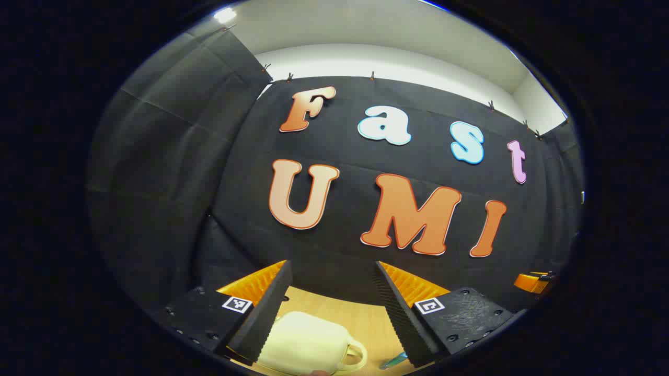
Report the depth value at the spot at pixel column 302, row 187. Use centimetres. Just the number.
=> 71.6
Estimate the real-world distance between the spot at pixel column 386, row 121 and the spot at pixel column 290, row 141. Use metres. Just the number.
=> 0.473
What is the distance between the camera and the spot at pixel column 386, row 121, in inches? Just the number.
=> 27.2
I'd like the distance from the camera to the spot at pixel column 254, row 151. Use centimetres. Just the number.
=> 79.7
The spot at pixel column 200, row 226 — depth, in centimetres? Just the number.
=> 69.1
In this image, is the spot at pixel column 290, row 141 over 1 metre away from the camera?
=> no
